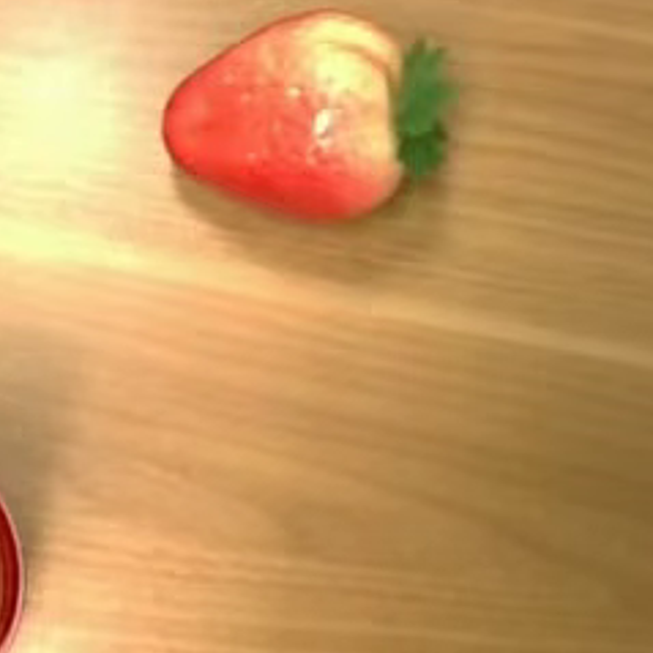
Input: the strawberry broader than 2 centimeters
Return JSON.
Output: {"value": true}
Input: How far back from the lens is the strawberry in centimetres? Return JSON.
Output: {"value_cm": 30}
